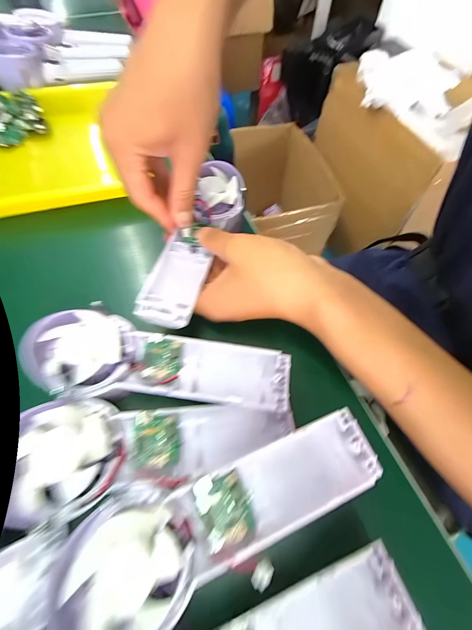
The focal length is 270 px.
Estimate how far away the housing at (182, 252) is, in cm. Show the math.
Opposite edges: (234, 166), (155, 325)
True span ≈ 16.2 cm
Span in pixels = √((234 - 155)² + (325 - 166)²) = 178 px
Distance from the camera = focal length × true span / span in pixels = 270 × 16.2 / 178 = 24.6 cm
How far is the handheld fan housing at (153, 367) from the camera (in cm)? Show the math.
Opposite edges: (18, 348), (290, 368)
True span ≈ 19.5 cm
Span in pixels = √((290 - 18)² + (368 - 348)²) = 273 px
Distance from the camera = focal length × true span / span in pixels = 270 × 19.5 / 273 = 19.3 cm
